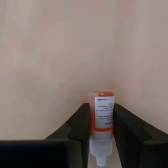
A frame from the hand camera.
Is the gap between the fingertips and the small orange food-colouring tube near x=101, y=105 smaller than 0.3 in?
No.
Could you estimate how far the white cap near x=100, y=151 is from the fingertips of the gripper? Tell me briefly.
Measured at the fingertips, my distance to the white cap near x=100, y=151 is 27 mm.
